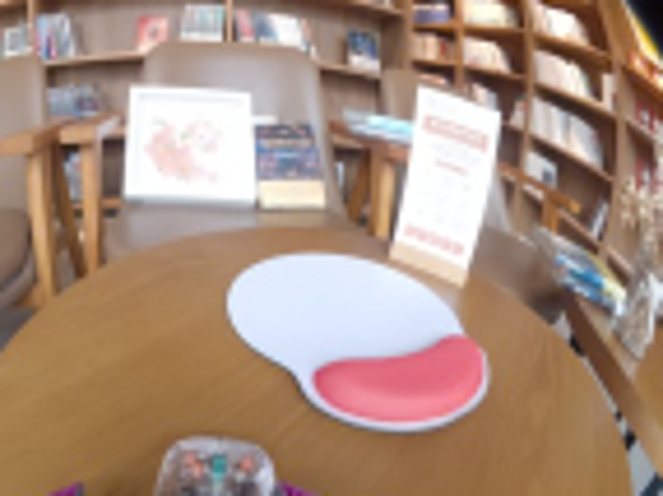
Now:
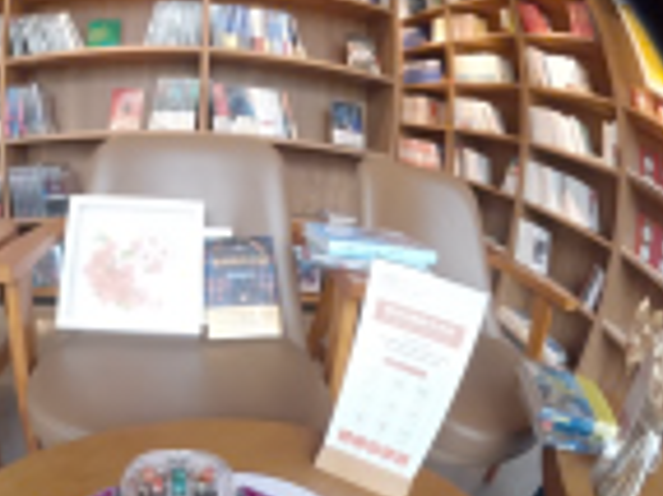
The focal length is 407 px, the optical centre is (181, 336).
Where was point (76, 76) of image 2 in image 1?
[102, 6]
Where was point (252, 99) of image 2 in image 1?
[274, 24]
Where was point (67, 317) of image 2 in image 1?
[132, 187]
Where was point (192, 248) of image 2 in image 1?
[242, 131]
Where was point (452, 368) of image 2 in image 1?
[484, 167]
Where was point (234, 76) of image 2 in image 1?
[255, 4]
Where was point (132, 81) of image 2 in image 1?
[157, 9]
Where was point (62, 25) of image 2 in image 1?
out of view
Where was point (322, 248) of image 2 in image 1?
[361, 120]
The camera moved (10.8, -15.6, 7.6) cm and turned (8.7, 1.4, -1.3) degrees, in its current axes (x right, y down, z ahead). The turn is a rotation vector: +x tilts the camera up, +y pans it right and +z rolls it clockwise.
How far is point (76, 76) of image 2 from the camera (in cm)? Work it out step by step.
In image 1: (102, 6)
Lens distortion: too large to triangulate
Depth by eye ≈ 163.4 cm
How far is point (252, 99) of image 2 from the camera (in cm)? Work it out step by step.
In image 1: (274, 24)
Lens distortion: too large to triangulate
Depth by eye ≈ 150.7 cm
